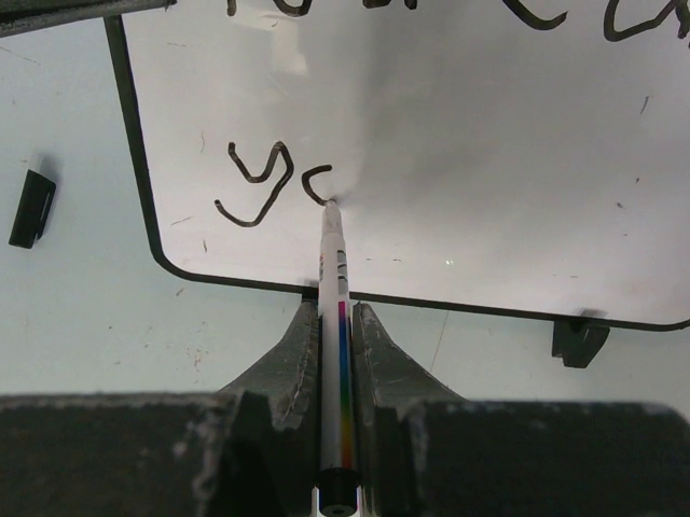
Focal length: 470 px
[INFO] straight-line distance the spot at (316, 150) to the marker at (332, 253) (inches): 1.8
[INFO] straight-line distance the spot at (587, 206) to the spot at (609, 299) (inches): 2.8
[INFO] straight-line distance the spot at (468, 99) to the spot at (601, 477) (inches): 6.2
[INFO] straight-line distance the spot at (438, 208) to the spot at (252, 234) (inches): 3.4
